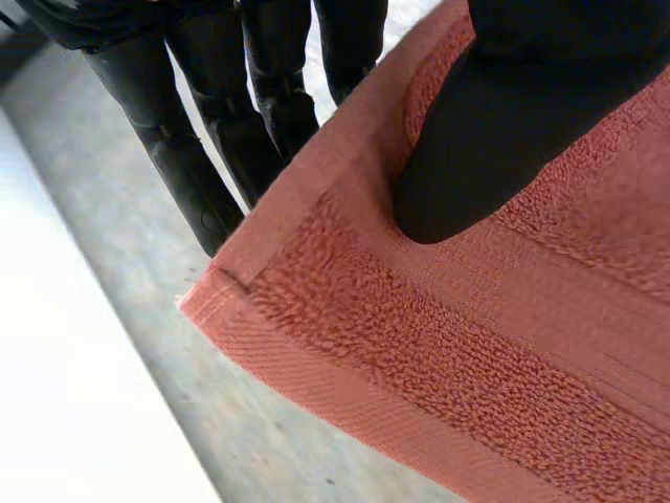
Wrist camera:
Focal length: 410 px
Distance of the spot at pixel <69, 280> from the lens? 679 millimeters
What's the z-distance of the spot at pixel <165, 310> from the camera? 662 millimeters
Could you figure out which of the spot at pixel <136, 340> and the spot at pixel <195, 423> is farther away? the spot at pixel <136, 340>
